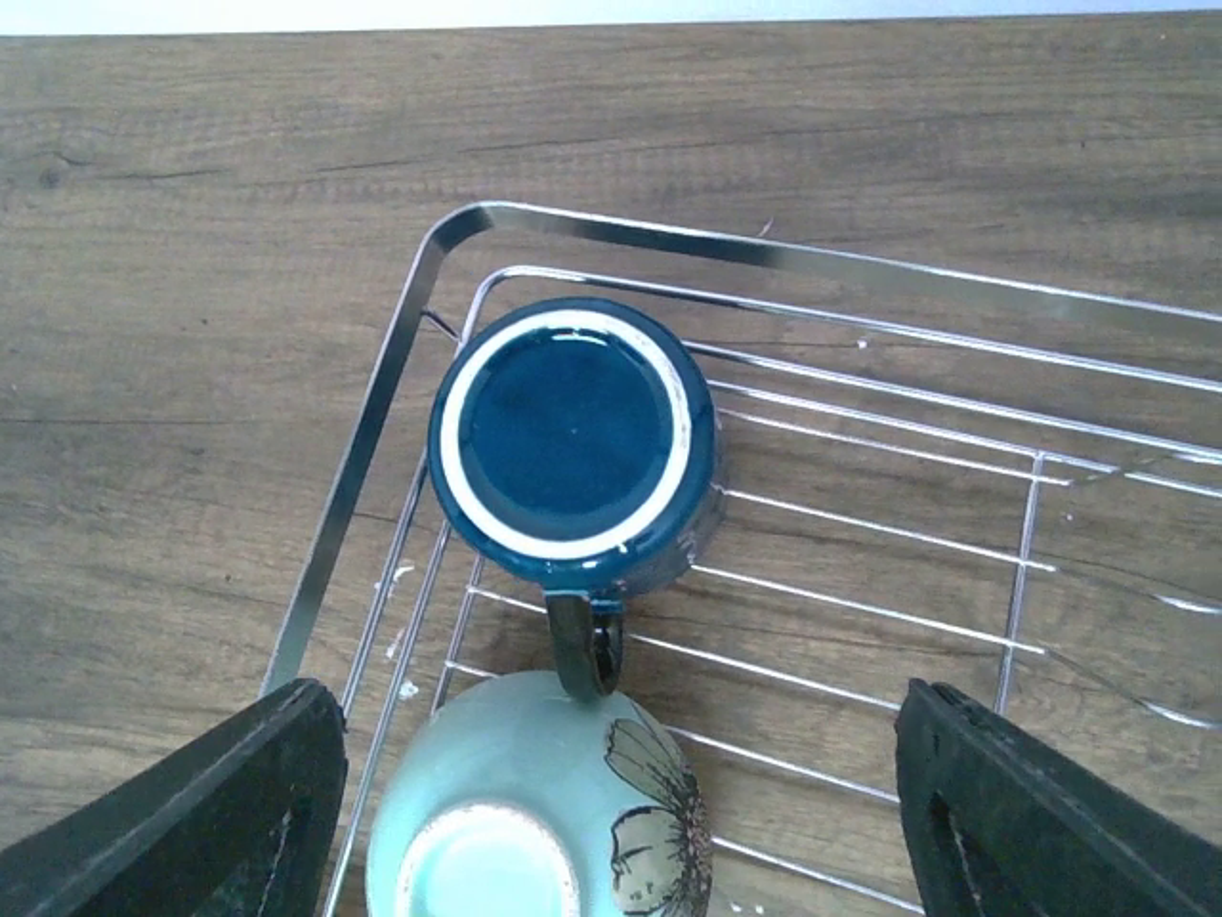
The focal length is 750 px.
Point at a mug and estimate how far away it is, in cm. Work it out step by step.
Location: (575, 457)
Opposite edges: (485, 553), (709, 397)
Size in the image = √((709 − 485)² + (553 − 397)²) = 273 px
Real size ≈ 7.4 cm
Distance from the camera = focal length × real size ÷ size in the image = 750 × 7.4 ÷ 273 = 20.3 cm
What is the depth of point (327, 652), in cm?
31.7
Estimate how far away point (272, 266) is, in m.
0.37
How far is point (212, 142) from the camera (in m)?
0.39
